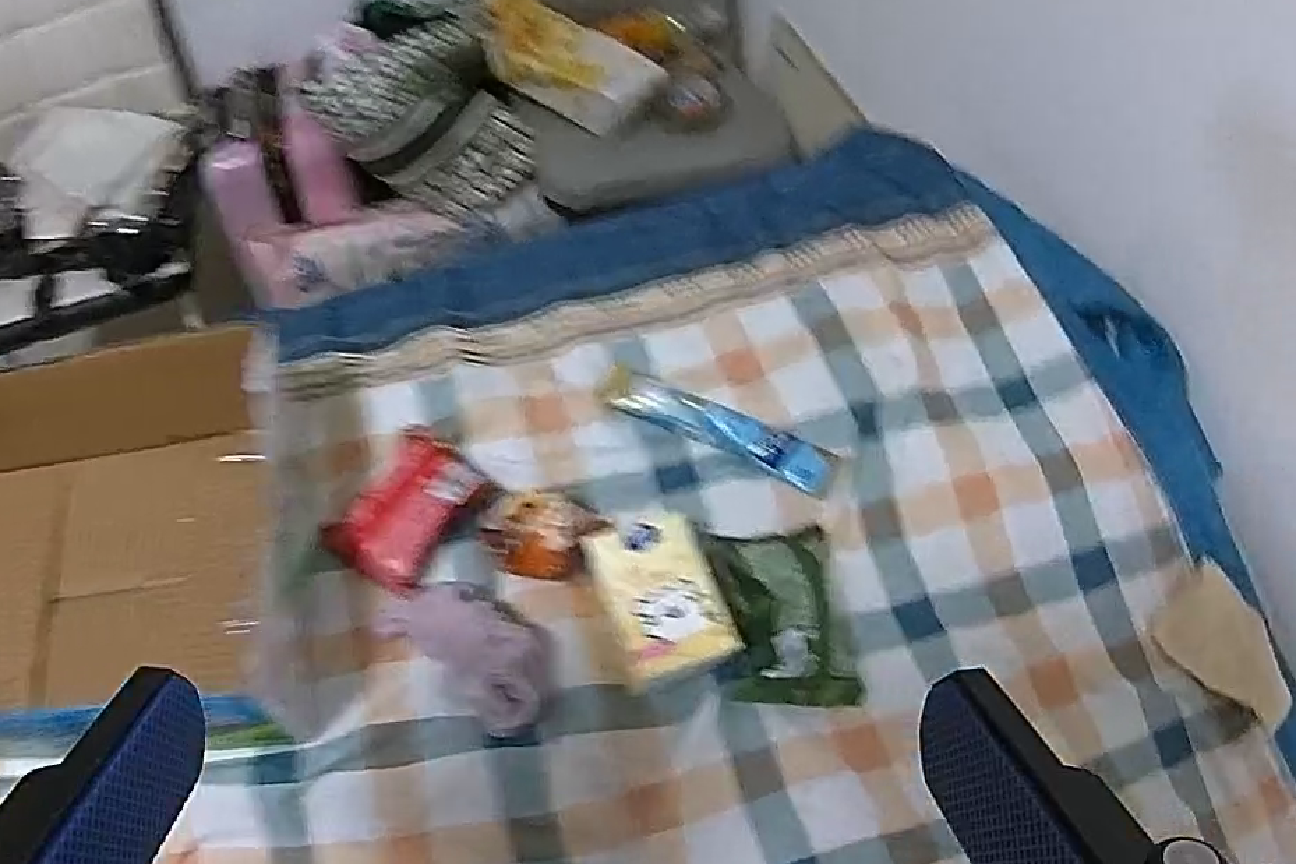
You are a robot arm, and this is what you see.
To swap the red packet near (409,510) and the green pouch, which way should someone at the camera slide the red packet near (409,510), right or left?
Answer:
right
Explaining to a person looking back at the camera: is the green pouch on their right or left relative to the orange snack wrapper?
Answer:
left
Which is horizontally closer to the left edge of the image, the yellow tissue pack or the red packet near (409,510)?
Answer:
the red packet
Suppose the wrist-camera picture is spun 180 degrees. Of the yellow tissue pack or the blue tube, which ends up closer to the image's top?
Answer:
the yellow tissue pack
